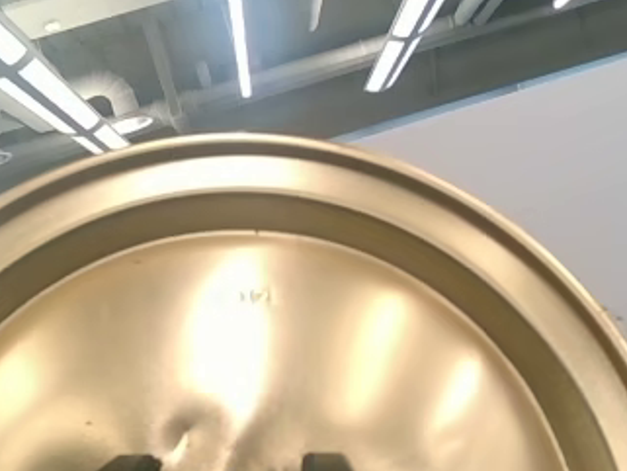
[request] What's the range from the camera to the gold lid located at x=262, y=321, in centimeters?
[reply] Roughly 14.4 cm.
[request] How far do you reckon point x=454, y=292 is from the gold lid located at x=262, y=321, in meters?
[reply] Roughly 0.038 m in a straight line.
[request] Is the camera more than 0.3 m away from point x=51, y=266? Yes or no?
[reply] no
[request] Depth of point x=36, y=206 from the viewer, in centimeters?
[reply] The camera is 14.7 cm from point x=36, y=206.
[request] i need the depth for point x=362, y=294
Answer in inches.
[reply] It's roughly 5.8 in from the lens.
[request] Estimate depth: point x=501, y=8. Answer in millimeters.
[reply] Approximately 5253 mm.
